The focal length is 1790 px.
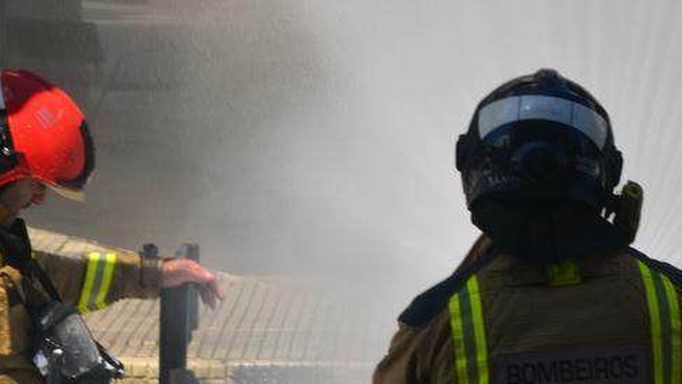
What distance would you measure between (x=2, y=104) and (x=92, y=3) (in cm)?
494

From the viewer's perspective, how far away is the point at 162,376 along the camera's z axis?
17.4 feet

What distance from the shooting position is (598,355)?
2.89 metres

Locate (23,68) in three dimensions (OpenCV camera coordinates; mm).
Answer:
(-1601, -627, 9207)

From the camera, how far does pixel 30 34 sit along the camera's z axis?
9.33 meters

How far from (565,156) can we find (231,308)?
480 cm

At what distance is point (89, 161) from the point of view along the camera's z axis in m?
4.62

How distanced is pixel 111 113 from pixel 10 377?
189 inches

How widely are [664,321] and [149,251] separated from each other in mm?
2493

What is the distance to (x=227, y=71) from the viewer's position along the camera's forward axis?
934 centimetres

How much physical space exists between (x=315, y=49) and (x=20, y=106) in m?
4.86

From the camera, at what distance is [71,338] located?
4.67 metres

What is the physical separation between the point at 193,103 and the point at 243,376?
3222mm

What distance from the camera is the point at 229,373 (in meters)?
6.41

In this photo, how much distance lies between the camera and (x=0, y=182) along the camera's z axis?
179 inches

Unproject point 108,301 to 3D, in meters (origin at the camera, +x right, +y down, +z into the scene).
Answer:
(-0.66, 0.31, 5.21)

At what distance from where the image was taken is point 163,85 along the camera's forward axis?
9.38 m

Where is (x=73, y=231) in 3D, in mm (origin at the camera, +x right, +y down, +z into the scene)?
(-1345, 198, 9202)
